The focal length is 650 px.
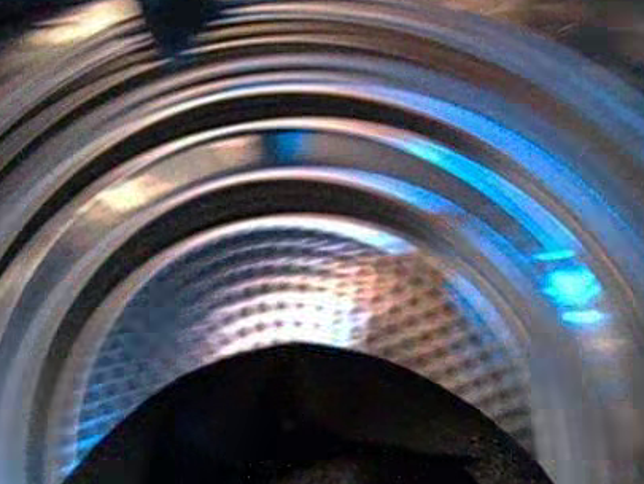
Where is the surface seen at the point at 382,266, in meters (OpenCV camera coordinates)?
(0.040, 0.017, 0.439)

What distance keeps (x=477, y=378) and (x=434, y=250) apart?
8.5cm

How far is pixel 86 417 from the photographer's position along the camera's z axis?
38.4 cm

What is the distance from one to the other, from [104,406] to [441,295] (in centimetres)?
22.6

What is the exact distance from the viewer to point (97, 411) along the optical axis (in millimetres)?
385

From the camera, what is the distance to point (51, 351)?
411 mm

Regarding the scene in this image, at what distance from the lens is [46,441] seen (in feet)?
1.288

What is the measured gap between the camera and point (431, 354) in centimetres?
41.3

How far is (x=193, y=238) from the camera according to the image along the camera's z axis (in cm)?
40.2

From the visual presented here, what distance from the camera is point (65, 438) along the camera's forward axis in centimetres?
38.3

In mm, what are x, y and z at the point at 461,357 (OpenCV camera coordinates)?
(89, 74, 423)

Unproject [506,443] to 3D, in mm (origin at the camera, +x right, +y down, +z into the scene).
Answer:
(25, 28, 92)

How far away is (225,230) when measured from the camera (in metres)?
0.405

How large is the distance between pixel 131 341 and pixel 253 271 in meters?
0.094

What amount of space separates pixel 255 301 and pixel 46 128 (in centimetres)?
17.5

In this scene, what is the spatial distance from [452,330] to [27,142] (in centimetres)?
30.0

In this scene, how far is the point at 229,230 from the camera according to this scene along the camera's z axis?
40.6cm
